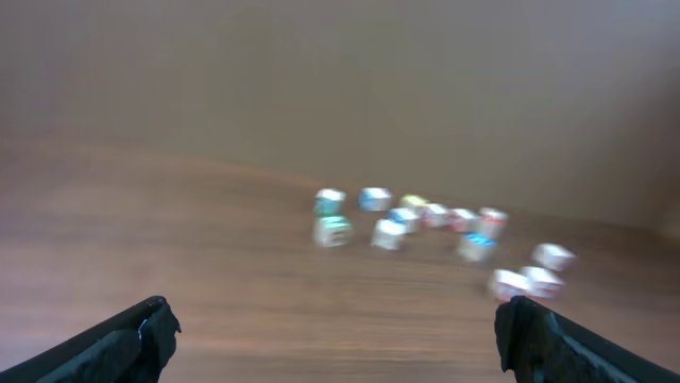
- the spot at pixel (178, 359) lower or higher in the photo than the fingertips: lower
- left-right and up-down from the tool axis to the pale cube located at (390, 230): 6.9 centimeters right, 18.5 centimeters down
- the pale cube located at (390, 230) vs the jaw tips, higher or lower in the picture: higher
